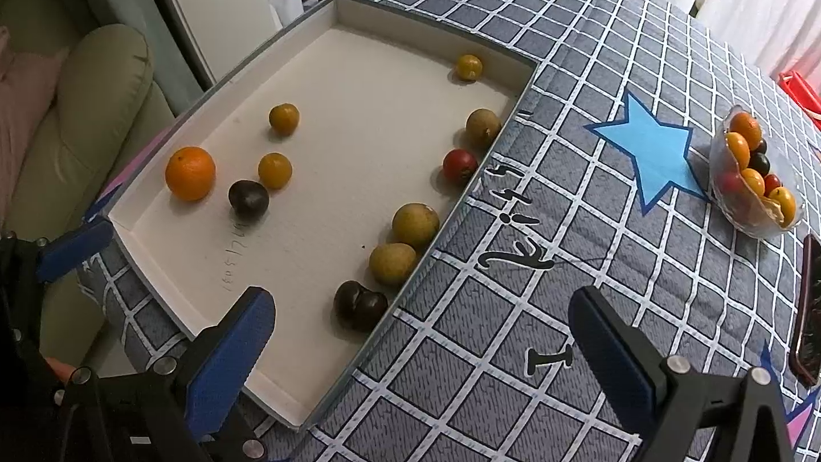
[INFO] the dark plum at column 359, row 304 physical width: 26 millimetres
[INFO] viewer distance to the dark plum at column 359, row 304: 170 millimetres
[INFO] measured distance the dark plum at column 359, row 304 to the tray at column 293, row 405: 72 millimetres
